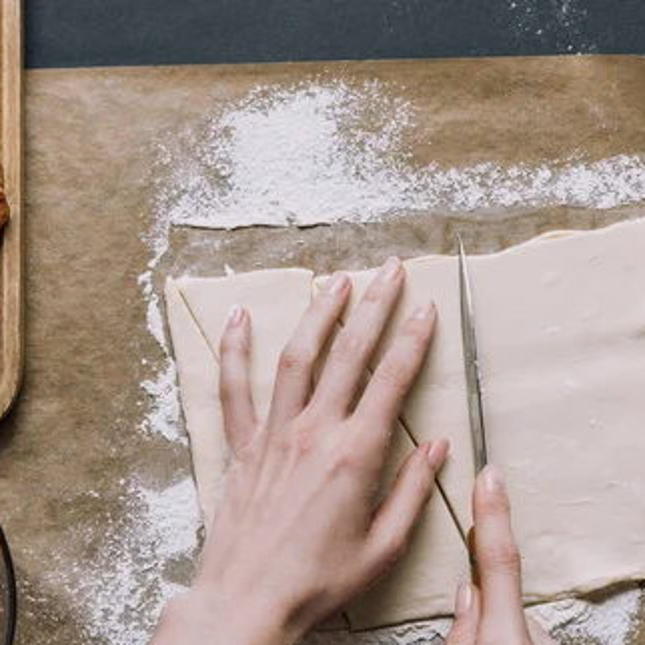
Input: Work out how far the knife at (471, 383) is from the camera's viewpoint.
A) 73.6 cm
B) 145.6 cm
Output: A)
